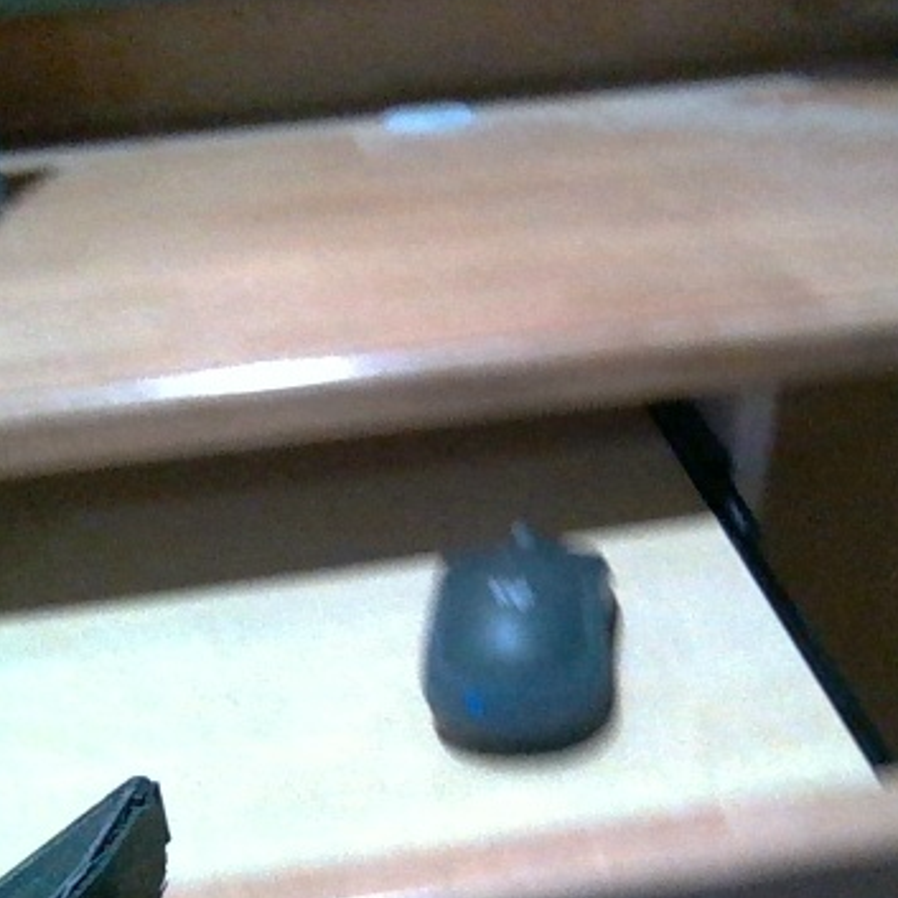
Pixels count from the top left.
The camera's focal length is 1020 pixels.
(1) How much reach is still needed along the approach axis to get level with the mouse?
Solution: about 17.1 cm
